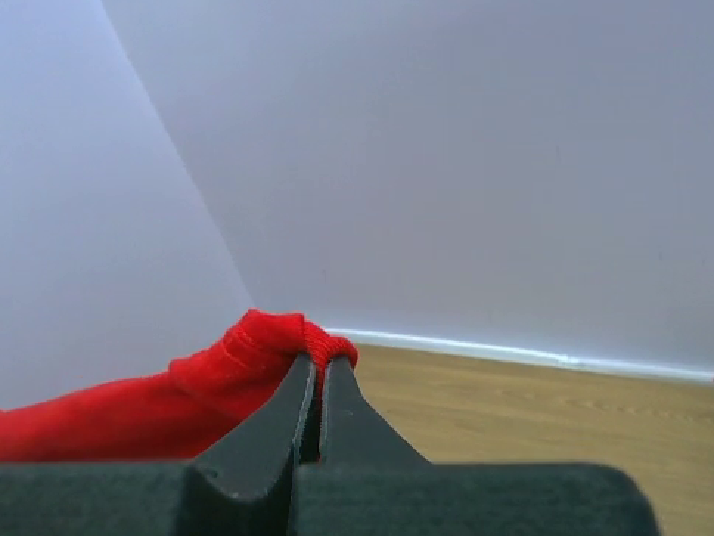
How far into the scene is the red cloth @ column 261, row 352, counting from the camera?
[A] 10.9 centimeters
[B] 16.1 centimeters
[B] 16.1 centimeters
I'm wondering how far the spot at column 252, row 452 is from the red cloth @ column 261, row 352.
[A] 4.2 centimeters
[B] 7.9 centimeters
[B] 7.9 centimeters
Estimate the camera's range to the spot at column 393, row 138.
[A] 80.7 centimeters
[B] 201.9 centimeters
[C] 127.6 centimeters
[A] 80.7 centimeters
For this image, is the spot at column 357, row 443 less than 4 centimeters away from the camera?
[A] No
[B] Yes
[A] No
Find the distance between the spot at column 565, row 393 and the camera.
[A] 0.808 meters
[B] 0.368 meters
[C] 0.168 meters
[A] 0.808 meters
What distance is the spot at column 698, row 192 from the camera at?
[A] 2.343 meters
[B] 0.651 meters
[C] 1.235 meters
[B] 0.651 meters
